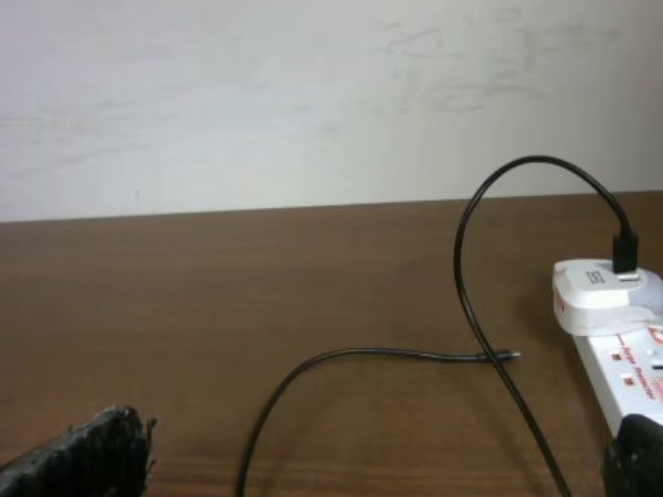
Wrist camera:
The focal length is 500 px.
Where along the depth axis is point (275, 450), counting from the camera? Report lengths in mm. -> I'd estimate 307 millimeters.
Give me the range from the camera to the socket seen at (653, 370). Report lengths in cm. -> 28.3 centimeters, roughly.
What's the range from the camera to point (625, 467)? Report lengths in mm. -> Somewhere near 85 millimeters.
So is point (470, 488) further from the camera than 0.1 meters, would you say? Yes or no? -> Yes
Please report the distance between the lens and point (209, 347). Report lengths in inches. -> Roughly 16.1 inches.
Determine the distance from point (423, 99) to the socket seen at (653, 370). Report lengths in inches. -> My estimate is 14.9 inches.
